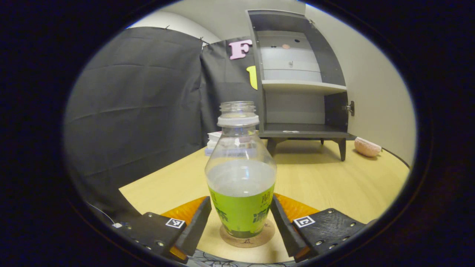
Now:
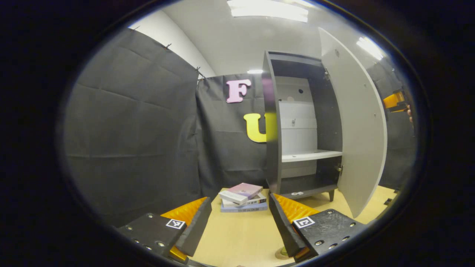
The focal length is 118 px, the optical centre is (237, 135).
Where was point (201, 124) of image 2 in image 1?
[205, 79]
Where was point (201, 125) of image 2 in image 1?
[206, 80]
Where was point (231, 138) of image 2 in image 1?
[234, 87]
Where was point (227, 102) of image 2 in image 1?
[230, 59]
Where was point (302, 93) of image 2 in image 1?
[299, 42]
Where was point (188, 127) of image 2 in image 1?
[192, 82]
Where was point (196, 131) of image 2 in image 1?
[201, 85]
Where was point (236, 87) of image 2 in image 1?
[238, 47]
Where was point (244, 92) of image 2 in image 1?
[246, 50]
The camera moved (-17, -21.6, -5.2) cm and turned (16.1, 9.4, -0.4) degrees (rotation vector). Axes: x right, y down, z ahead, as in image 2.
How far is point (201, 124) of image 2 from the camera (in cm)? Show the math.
Match in image 1: (205, 79)
Lens distortion: too large to triangulate
Depth ≈ 124.5 cm
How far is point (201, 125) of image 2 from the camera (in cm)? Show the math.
Match in image 1: (206, 80)
Lens distortion: too large to triangulate
Depth ≈ 124.2 cm
